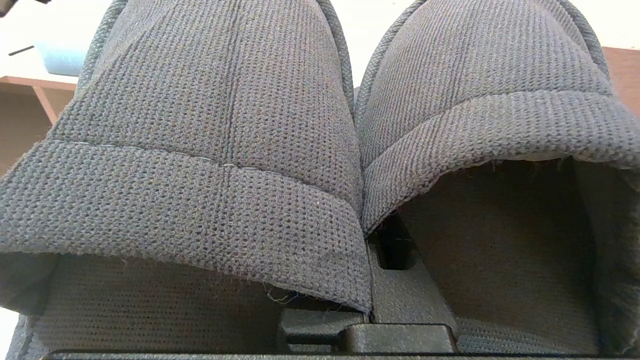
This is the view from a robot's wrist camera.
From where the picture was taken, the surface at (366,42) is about 599 mm away.
